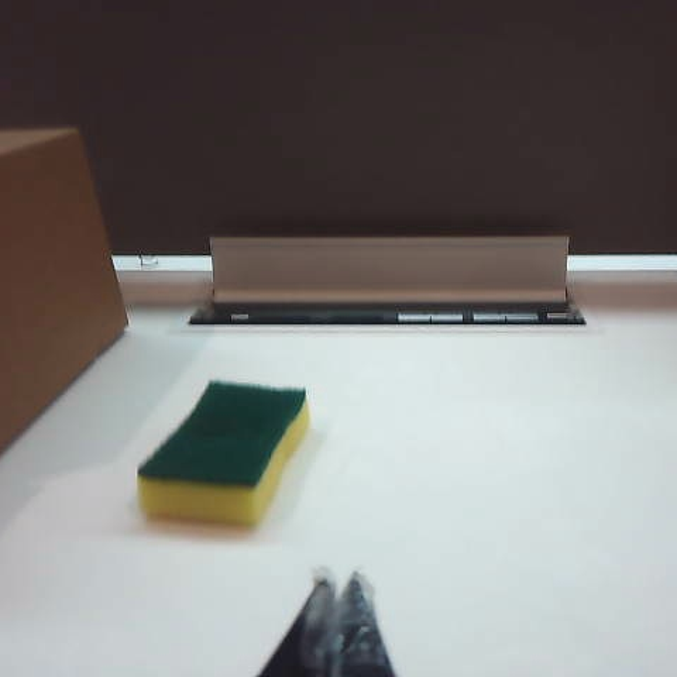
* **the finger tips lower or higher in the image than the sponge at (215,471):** lower
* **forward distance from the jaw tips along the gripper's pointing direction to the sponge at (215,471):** 202 mm
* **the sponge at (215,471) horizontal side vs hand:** left
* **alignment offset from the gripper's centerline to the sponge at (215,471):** left by 100 mm and down by 171 mm
